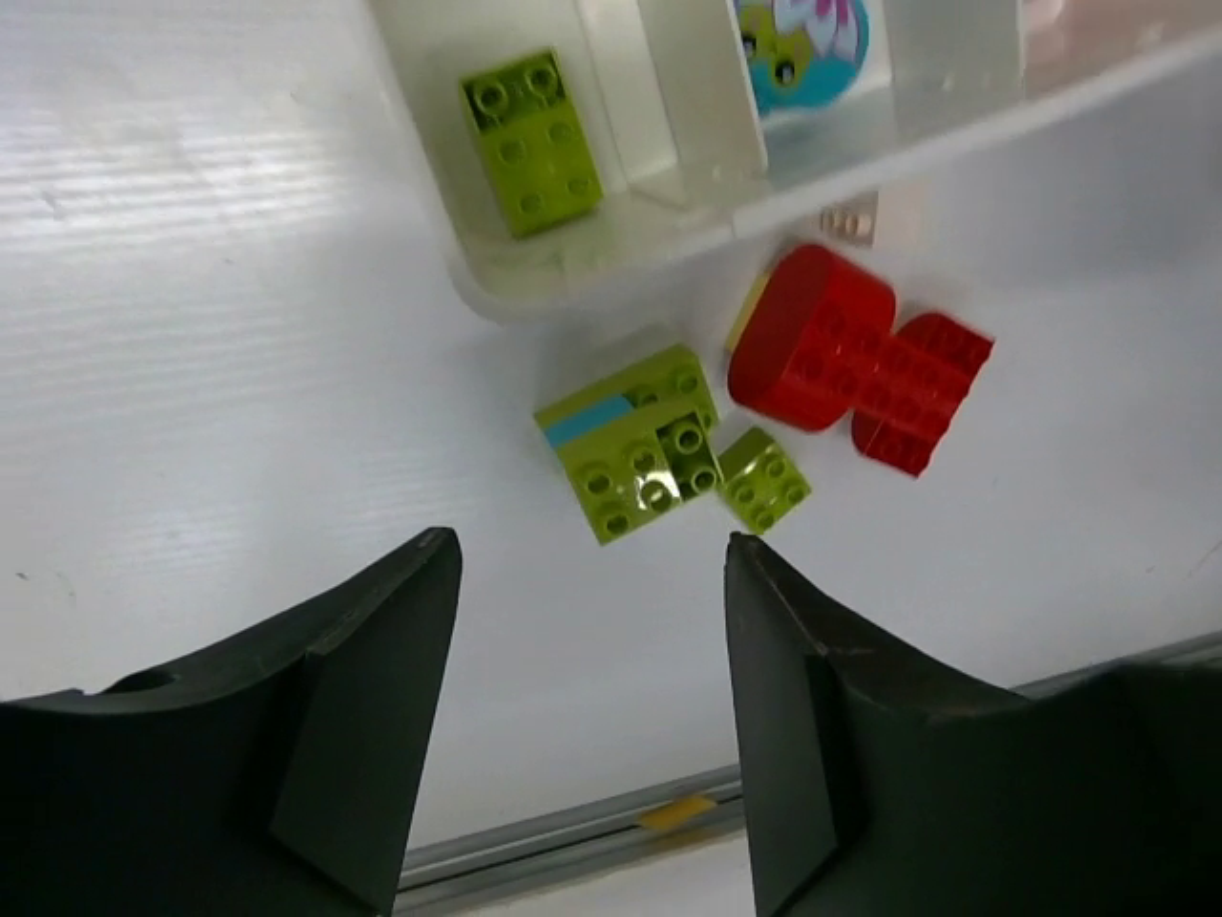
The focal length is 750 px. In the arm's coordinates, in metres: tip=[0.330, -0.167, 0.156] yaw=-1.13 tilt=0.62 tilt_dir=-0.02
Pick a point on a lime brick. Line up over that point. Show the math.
Lime brick: at (766, 486)
Where the gripper would land: (481, 388)
Error right in the picture: about 0.110 m
Error up in the picture: about -0.043 m
Picture right, in the arm's axes = (cos(yaw), sin(yaw)) = (cos(-1.13), sin(-1.13)) = (0.427, -0.904)
Picture up, in the arm's axes = (-sin(yaw), cos(yaw)) = (0.904, 0.427)
Move = error right * picture right + error up * picture up = 0.110 * (0.427, -0.904) + (-0.043) * (0.904, 0.427) = (0.008, -0.118) m
Target = tip + move = (0.330, -0.167) + (0.008, -0.118) = (0.338, -0.285) m
Distance to move = sqrt(0.008^2 + (-0.118)^2) = 0.118 m
Already lined up (within 0.02 m)? 0.118 >= 0.02, so no
